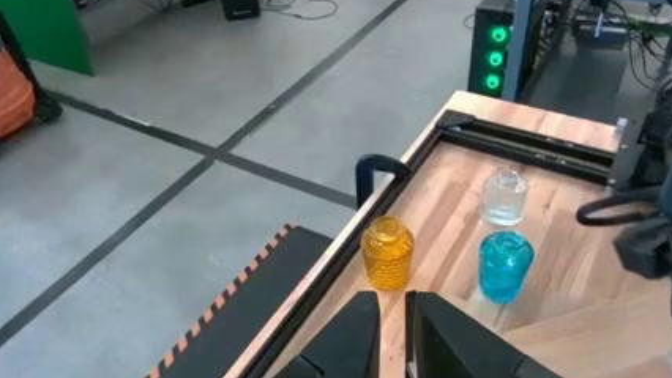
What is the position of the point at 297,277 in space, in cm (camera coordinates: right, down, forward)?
(-13.7, 32.3, 183.2)

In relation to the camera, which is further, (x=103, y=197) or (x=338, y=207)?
(x=103, y=197)

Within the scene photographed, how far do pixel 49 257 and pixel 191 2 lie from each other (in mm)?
2495

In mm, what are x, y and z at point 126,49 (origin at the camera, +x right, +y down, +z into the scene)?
(-1367, -910, 3470)

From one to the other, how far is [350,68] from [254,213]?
129.2 centimetres

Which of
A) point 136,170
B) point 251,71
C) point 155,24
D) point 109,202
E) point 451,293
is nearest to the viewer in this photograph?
point 451,293

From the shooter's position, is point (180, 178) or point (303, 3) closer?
point (180, 178)

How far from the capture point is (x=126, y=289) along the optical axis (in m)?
1.882

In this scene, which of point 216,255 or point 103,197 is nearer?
point 216,255

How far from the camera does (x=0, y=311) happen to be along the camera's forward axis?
1854 mm

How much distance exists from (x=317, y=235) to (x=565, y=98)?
1.324 metres

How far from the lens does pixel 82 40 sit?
3176 mm

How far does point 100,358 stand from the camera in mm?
1657

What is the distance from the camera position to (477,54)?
2430mm

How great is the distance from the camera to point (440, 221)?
0.823 meters

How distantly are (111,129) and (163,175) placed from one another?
1.853 feet

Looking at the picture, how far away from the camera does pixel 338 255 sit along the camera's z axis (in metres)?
0.768

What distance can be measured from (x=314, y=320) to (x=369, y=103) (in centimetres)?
216.8

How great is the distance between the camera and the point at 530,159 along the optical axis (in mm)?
906

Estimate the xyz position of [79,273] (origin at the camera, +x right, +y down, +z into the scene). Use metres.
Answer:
(-0.980, 0.325, 1.968)

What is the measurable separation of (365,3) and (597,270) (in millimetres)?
3382

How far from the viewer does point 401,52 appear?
124.68 inches

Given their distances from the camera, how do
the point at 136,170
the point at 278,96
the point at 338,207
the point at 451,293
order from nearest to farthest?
the point at 451,293, the point at 338,207, the point at 136,170, the point at 278,96
